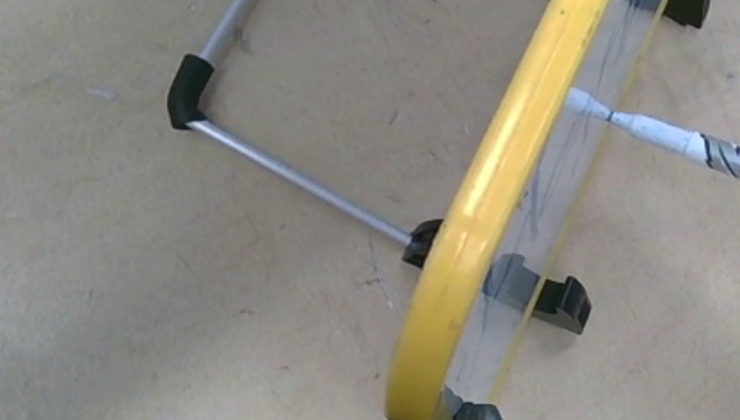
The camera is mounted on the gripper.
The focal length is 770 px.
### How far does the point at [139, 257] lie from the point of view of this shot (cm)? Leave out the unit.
28.2

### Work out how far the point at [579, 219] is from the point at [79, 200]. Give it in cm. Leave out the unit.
18.6

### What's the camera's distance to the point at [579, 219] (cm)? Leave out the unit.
30.7

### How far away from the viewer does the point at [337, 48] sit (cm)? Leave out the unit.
30.8

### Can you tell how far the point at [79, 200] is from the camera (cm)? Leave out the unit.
28.4

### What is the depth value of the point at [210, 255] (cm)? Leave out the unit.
28.5

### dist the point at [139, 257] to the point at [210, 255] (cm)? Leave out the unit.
2.4

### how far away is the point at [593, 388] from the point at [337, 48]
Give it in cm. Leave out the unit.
16.7

